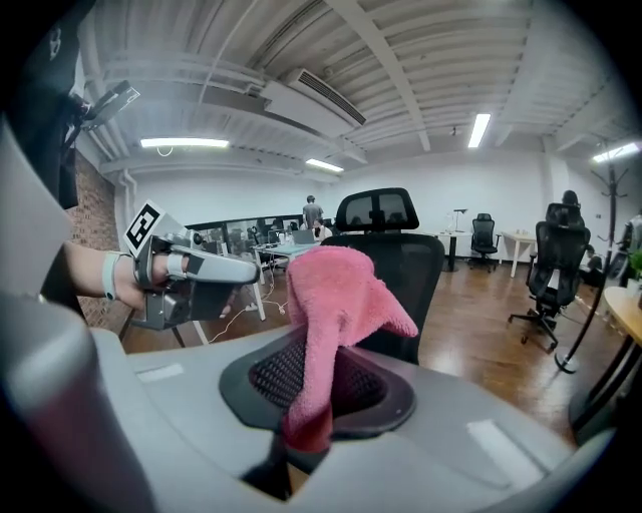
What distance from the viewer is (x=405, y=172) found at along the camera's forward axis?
3.266 meters

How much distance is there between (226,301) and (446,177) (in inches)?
168.00

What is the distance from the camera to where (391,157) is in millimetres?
3384

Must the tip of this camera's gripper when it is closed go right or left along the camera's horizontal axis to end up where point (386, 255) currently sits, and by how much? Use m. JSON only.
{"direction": "right", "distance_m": 0.248}

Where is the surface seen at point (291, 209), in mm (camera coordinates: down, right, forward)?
(-1268, -873, 4284)

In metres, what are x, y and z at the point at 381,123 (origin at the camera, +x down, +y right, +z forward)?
(-2.534, 1.180, 2.302)

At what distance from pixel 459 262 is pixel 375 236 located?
3702mm

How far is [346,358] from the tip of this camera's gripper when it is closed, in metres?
0.040

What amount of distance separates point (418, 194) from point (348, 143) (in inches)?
82.48

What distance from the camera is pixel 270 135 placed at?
2501 mm

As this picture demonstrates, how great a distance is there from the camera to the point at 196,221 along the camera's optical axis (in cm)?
256.0

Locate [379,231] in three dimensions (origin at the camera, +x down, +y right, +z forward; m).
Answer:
(-0.084, 0.232, 0.575)

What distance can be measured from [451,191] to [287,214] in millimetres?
4218

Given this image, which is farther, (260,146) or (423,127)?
(260,146)

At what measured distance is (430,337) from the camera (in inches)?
44.25

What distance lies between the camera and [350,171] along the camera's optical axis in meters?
4.323

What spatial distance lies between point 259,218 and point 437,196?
4.365 meters

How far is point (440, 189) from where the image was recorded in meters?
2.799

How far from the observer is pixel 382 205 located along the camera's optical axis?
1.752 ft

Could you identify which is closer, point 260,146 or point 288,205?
point 260,146

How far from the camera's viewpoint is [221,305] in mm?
161

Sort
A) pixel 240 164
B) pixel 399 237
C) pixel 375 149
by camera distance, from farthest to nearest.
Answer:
1. pixel 375 149
2. pixel 240 164
3. pixel 399 237

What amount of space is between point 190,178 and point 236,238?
1.679 metres

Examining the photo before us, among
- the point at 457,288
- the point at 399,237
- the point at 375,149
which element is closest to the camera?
the point at 399,237

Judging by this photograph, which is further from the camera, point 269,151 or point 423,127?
point 269,151

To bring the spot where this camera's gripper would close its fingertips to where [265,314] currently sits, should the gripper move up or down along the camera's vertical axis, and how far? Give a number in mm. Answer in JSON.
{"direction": "down", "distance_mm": 734}

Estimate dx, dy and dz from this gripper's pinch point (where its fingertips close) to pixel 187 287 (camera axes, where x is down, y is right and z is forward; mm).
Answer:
(-16, -137, 23)
